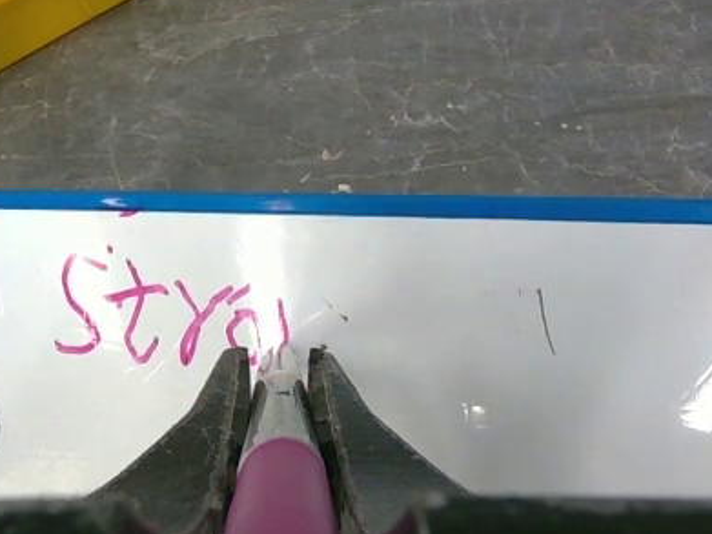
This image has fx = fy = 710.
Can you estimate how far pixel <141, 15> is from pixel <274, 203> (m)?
It comes to 0.341 meters.
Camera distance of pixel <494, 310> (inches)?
That's 7.6 inches.
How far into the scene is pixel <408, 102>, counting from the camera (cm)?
Somewhere near 40.4 centimeters.
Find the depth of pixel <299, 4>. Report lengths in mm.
Somewhere near 457 millimeters.
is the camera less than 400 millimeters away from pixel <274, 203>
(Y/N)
Y
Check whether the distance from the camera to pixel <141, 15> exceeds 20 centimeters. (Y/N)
Y
